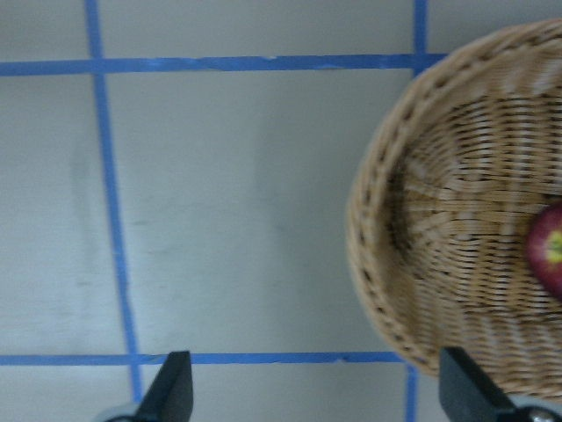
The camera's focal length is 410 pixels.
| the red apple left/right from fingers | Right: 7.1 inches. |
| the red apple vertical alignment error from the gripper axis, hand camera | Up: 1.0 inches. |
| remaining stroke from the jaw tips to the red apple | 5.7 inches. |
